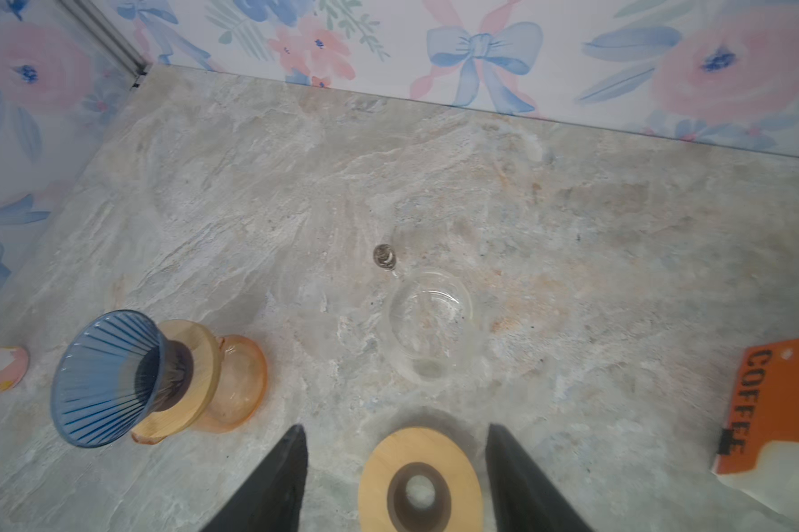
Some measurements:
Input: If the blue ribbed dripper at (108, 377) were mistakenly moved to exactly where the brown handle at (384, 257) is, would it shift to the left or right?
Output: right
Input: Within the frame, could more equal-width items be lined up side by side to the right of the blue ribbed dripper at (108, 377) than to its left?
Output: yes
